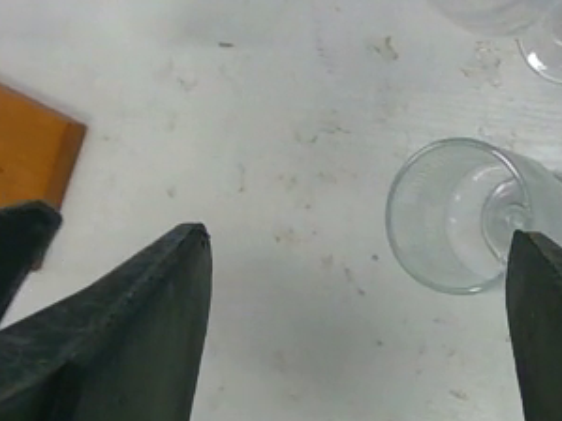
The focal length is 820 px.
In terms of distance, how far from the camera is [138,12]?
2.013ft

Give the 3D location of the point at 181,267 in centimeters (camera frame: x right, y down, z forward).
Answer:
(-1.5, 0.8, 12.7)

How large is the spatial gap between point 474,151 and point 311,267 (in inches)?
7.63

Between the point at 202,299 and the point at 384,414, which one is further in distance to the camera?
the point at 384,414

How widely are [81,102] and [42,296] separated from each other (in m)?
0.151

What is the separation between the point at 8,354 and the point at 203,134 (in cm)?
48.8

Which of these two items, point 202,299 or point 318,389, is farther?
point 318,389

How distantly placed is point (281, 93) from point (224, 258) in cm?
11.7

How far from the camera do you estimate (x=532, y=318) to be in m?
0.122

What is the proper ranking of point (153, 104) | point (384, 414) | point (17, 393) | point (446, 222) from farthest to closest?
point (153, 104), point (384, 414), point (446, 222), point (17, 393)

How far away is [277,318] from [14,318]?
24.5cm

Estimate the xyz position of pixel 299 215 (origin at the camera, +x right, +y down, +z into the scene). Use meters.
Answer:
(0.013, 0.002, 0.526)

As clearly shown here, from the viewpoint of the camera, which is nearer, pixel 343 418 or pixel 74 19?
pixel 343 418

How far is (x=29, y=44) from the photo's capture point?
0.679m

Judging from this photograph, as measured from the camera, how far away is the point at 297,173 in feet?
1.735

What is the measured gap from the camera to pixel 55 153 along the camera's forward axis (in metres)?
0.627

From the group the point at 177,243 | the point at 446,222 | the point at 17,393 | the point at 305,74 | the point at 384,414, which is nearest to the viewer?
the point at 17,393

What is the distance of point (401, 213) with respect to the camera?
365 mm

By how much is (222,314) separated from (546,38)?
0.273 m

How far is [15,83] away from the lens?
0.685 metres

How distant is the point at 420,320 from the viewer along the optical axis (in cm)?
47.7

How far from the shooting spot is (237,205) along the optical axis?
55.5 cm

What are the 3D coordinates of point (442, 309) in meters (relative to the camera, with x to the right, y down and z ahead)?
(0.094, 0.056, 0.469)
